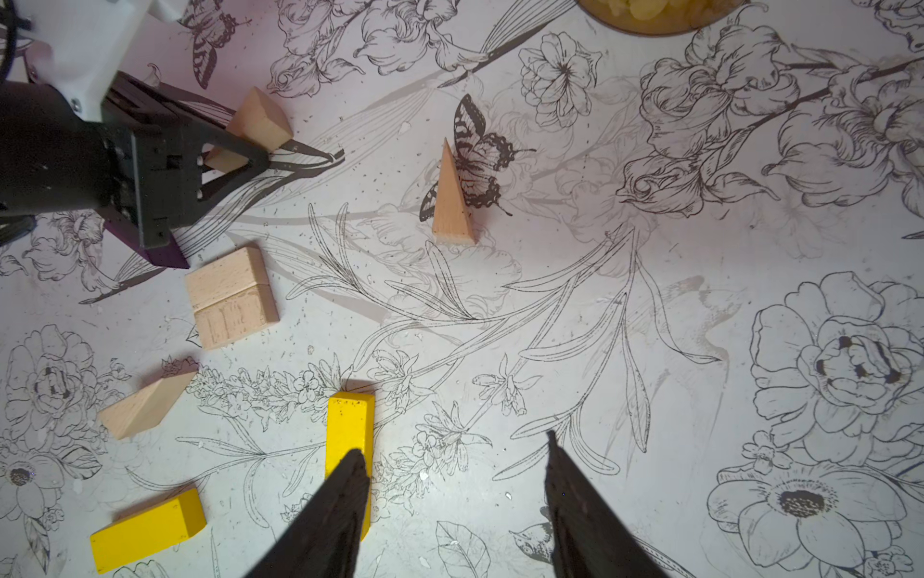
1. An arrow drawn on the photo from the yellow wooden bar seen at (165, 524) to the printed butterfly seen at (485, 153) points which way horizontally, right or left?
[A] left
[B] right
[B] right
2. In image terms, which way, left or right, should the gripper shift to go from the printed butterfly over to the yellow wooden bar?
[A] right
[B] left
[B] left
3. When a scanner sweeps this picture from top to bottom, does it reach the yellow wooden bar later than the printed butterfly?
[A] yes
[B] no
[A] yes
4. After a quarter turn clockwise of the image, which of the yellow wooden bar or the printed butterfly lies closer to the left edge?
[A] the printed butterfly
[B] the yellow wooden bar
[B] the yellow wooden bar
